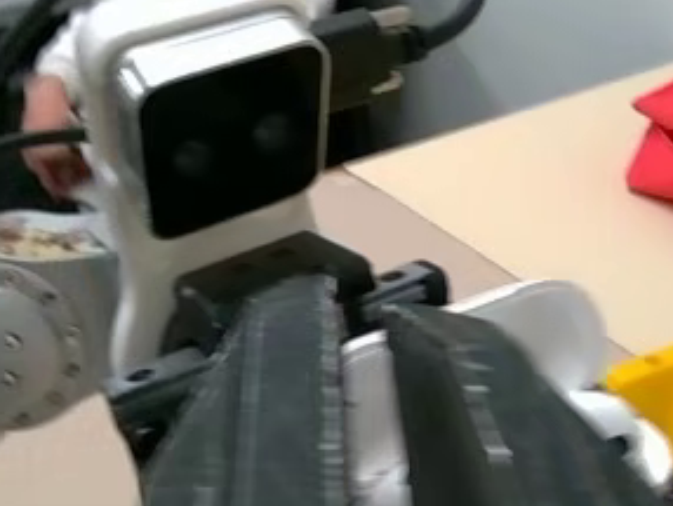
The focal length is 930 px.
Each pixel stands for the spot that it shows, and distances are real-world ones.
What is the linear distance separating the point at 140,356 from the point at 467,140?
0.651 m

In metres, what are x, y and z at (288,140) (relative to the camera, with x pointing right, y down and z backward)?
(-0.011, -0.025, -0.209)

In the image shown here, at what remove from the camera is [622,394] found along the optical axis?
0.378 metres

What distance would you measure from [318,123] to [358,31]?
0.028 meters

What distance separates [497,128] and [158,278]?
688mm

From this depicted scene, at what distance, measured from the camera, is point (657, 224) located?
0.667 meters

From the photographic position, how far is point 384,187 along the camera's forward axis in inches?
30.49

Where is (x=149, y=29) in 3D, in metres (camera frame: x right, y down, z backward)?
(-0.040, -0.047, -0.197)

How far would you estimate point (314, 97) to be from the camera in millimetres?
207

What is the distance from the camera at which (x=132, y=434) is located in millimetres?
192

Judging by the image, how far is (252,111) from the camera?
7.90 inches

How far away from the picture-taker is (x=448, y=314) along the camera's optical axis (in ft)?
0.318

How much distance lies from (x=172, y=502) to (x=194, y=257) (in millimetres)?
157

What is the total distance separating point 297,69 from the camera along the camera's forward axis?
7.95 inches

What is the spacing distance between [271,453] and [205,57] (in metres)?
0.140

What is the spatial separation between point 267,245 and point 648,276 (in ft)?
1.423

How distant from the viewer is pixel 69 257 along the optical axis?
28.0 centimetres

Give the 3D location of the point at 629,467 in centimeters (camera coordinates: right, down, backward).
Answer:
(2.2, 1.6, -7.2)
